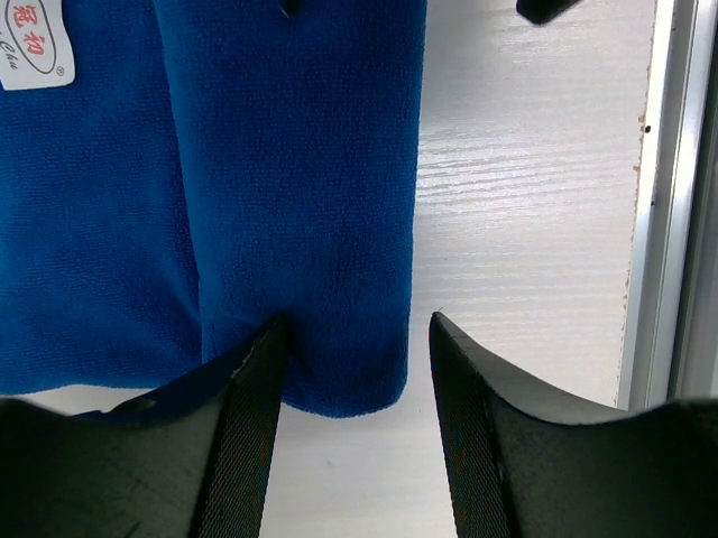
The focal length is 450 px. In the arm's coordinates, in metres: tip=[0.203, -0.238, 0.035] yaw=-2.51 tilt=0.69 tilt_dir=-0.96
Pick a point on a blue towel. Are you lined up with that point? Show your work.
Blue towel: at (302, 169)
Where the gripper would land if lowered vertically: (360, 318)
Error right in the image ≈ -0.016 m
Error up in the image ≈ 0.049 m
Image right, in the arm's axes = (cos(yaw), sin(yaw)) = (cos(-2.51), sin(-2.51)) = (-0.807, -0.590)
Image up, in the arm's axes = (-sin(yaw), cos(yaw)) = (0.590, -0.807)
Move = error right · image right + error up · image up = -0.016 · (-0.807, -0.590) + 0.049 · (0.590, -0.807) = (0.042, -0.030) m
New position = tip + move = (0.203, -0.238) + (0.042, -0.030) = (0.245, -0.268) m
Distance to move = √(0.042² + (-0.030)²) = 0.052 m
Lined up (within 0.02 m)? 0.052 ≥ 0.02, so no
